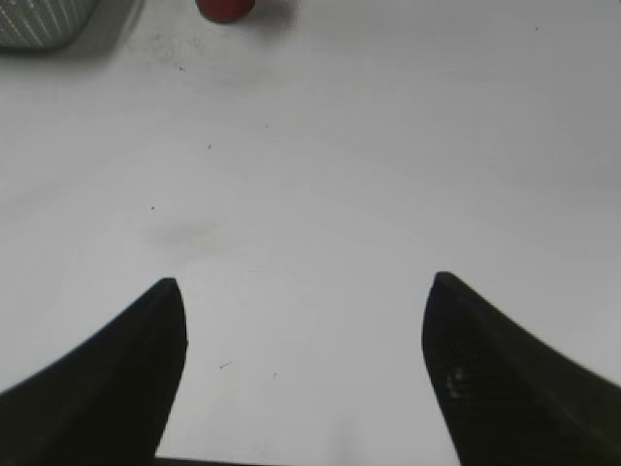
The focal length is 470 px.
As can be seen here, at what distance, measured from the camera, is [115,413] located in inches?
3.10

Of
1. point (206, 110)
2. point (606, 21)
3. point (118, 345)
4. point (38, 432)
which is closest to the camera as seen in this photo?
point (38, 432)

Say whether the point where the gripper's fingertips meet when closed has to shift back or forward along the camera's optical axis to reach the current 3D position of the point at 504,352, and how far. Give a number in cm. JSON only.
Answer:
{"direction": "back", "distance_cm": 3.8}

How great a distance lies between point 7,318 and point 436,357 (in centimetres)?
28.3

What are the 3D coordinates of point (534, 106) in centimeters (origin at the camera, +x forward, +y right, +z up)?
(38.7, 17.8, 8.8)

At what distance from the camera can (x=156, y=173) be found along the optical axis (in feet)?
1.136

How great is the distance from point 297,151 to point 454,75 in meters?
0.153

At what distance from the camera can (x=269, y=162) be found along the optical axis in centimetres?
35.4

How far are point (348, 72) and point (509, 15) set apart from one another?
166 mm

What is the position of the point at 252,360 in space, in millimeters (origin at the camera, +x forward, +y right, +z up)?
(284, -36, -86)

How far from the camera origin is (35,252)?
1.032ft

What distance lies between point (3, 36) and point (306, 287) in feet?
1.007

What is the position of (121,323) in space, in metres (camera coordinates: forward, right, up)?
(0.094, -0.037, -0.021)

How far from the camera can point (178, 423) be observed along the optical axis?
0.267 meters

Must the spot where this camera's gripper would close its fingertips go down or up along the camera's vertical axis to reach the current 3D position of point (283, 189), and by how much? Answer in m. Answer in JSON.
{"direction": "up", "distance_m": 0.044}

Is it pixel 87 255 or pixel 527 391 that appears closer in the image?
pixel 527 391

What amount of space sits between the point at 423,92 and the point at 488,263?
0.153 metres

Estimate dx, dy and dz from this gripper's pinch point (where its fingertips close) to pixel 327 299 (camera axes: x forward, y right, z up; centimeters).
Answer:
(18.3, 1.1, -2.8)

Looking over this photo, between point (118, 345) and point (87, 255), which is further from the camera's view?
point (87, 255)

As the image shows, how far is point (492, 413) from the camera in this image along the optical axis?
0.085 meters

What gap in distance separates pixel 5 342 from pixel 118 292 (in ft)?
0.225

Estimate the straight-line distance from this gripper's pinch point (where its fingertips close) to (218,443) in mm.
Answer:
180

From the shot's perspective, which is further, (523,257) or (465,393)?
(523,257)

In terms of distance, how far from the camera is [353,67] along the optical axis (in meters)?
0.402

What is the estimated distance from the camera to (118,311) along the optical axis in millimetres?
297

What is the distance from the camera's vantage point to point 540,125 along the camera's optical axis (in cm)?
37.7

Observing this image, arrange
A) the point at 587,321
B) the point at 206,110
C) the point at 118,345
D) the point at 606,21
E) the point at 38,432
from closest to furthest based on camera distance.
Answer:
1. the point at 38,432
2. the point at 118,345
3. the point at 587,321
4. the point at 206,110
5. the point at 606,21
